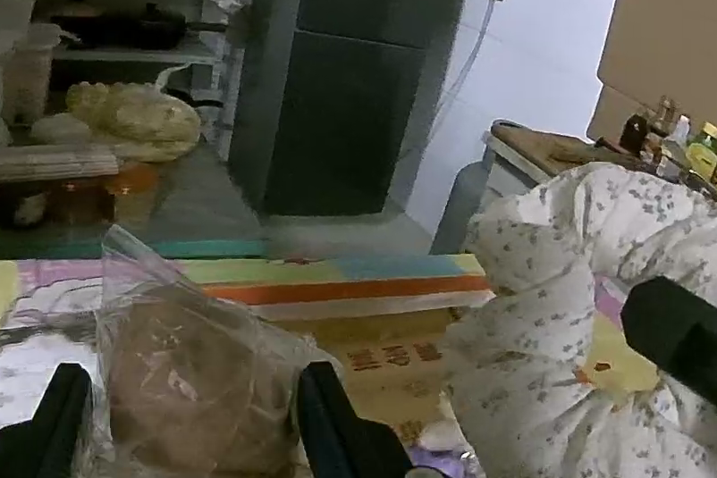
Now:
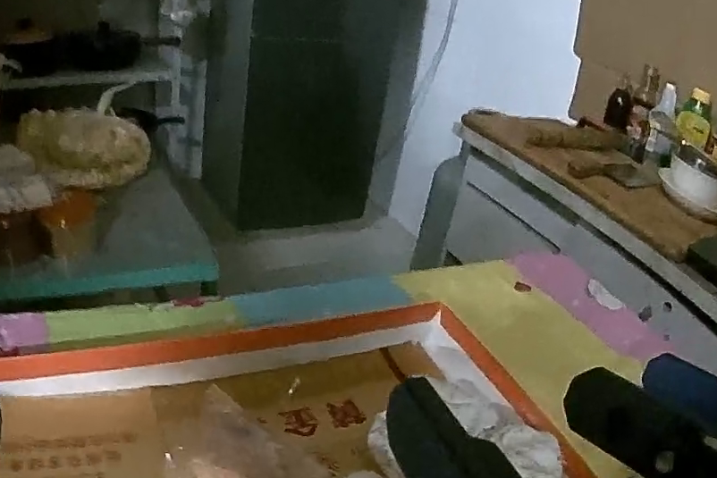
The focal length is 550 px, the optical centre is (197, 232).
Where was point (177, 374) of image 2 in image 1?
[303, 313]
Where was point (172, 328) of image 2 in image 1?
[290, 277]
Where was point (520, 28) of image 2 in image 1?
[549, 48]
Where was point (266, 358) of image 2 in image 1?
[369, 306]
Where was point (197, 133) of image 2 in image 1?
[228, 118]
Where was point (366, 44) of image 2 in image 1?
[401, 48]
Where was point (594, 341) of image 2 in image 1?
[606, 324]
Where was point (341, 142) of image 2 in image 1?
[369, 139]
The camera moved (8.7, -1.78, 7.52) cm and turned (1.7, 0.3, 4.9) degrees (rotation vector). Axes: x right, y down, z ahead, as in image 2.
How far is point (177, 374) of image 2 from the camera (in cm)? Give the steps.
Same point in image 1: (303, 313)
Lens distortion: small
With the camera's turn undone = (303, 313) rotated by (-1.7, -0.3, -4.9) degrees = (308, 320)
Disparity in x = 308 - 177 = 131 px
Pixels from centre = 308 - 197 = 111 px
Depth = (focal length * move right - pixels from centre * move ahead) / disparity = (550 * 8.7 - 111 * 7.52) / 131 = (4785 - 834.72) / 131 = 3950.28 / 131 = 30.2 cm
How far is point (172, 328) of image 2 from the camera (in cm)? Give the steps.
Same point in image 1: (290, 277)
Lens distortion: small
With the camera's turn undone = (290, 277) rotated by (-1.7, -0.3, -4.9) degrees = (291, 285)
Disparity in x = 291 - 172 = 119 px
Pixels from centre = 291 - 197 = 94 px
Depth = (focal length * move right - pixels from centre * move ahead) / disparity = (550 * 8.7 - 94 * 7.52) / 119 = (4785 - 706.88) / 119 = 4078.12 / 119 = 34.3 cm
